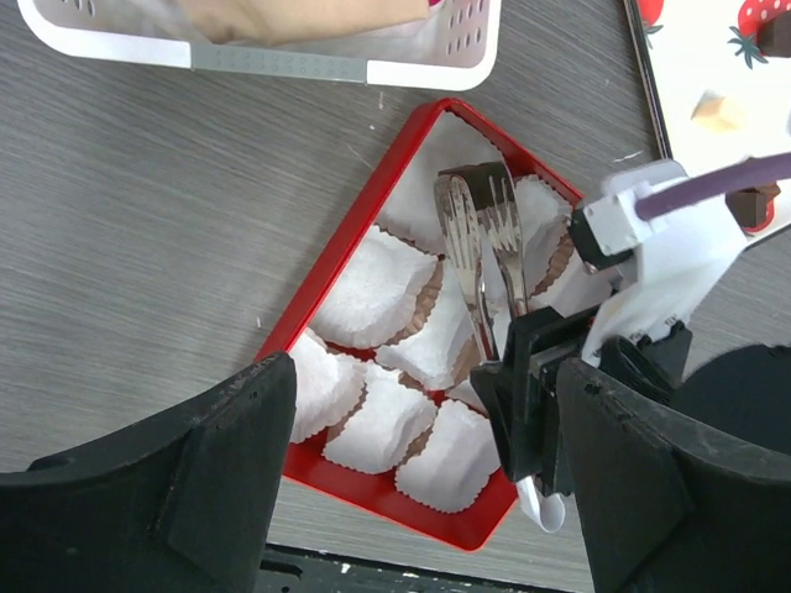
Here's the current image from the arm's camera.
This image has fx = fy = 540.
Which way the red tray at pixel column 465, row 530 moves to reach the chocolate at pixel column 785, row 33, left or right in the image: right.
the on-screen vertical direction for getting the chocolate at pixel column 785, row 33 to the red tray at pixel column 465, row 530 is down
